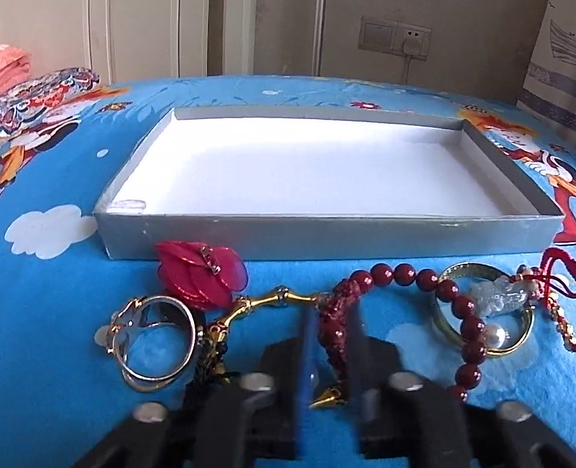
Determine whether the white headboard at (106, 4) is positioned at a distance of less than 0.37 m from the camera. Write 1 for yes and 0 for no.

0

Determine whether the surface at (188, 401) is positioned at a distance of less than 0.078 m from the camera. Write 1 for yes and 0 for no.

0

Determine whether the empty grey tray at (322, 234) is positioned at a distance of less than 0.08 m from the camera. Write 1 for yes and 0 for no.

0

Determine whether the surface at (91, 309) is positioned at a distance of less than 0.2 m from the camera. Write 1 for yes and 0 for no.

1

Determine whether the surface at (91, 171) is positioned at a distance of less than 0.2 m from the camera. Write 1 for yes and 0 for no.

0

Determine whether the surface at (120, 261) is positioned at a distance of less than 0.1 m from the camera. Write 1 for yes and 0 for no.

0

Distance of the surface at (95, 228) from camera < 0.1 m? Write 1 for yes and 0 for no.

0

